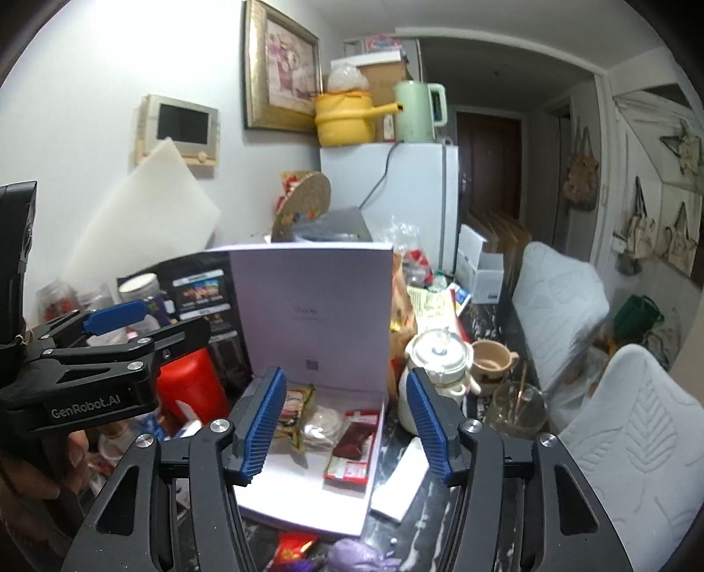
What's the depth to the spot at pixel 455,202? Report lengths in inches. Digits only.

33.6

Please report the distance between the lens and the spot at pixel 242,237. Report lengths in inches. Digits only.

28.6

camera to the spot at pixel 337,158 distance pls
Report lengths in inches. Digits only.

35.7

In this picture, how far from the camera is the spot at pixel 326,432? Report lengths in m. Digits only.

0.358

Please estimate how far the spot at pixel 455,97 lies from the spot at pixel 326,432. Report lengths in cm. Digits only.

358.4

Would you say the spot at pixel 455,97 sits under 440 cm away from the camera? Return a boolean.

true

